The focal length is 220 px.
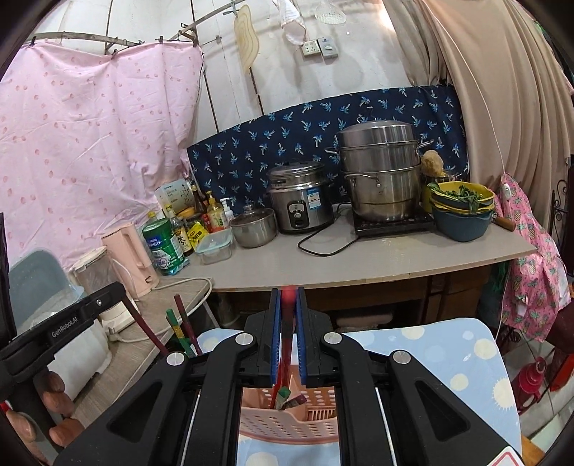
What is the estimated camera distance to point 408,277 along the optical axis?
19.67 inches

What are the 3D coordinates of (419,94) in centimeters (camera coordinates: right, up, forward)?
(60.6, 67.6, 72.4)

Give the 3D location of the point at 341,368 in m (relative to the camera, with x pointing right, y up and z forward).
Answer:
(0.017, -0.041, 0.062)

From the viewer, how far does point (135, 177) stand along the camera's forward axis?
796 mm

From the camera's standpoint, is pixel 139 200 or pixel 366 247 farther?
pixel 139 200

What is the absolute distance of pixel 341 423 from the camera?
0.146 feet

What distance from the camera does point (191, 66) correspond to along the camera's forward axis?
873 mm

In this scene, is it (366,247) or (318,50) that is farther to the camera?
(318,50)

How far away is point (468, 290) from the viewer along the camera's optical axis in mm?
598

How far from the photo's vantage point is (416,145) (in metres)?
0.580

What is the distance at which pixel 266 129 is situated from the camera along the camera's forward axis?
38.38 inches

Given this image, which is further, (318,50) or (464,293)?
(318,50)

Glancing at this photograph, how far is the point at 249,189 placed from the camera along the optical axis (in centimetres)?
117.3

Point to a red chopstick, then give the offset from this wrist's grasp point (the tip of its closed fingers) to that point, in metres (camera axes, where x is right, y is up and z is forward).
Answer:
[287, 340], offset (-0.002, -0.019, -0.013)

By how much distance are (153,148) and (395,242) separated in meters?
1.110

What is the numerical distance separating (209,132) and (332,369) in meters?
1.357

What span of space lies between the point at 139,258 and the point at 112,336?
0.914ft

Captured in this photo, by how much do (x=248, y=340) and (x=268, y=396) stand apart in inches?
9.91
